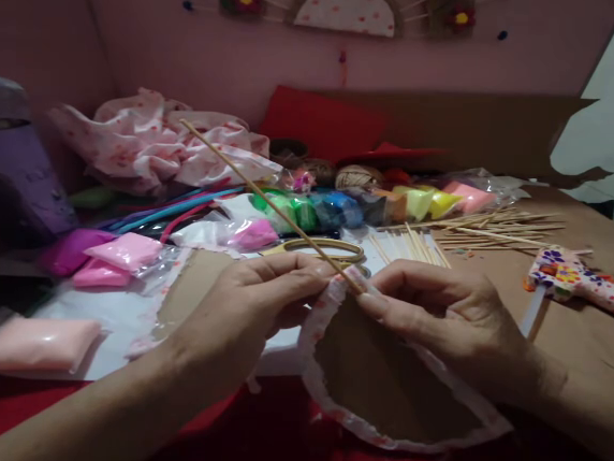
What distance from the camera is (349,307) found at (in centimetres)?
20.7

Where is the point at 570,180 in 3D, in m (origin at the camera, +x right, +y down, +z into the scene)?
(0.519, -0.132, 0.636)

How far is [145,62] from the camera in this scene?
1.578ft

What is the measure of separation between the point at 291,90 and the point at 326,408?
0.51m

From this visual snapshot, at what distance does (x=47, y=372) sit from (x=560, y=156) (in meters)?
2.07

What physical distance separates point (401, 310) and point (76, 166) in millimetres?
482

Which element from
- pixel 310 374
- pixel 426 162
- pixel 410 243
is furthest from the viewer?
pixel 426 162

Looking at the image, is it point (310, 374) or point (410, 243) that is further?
point (410, 243)

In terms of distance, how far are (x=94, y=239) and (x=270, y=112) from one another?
14.16 inches

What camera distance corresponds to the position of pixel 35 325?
0.846 ft

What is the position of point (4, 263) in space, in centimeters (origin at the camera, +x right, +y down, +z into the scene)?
(-30.2, 4.2, 35.2)

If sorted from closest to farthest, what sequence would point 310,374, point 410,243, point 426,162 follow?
point 310,374 < point 410,243 < point 426,162

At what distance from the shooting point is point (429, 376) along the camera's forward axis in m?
0.20

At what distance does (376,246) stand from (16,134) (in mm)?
377

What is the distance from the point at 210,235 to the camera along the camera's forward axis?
0.38 metres

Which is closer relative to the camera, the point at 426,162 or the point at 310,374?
the point at 310,374

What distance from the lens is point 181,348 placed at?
0.17 meters

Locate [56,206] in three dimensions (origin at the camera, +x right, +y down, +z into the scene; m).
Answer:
(-0.251, -0.033, 0.342)

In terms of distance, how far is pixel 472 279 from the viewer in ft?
0.64

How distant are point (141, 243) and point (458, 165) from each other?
53.1 cm

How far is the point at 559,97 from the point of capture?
1.724 feet

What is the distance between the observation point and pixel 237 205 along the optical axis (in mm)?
428
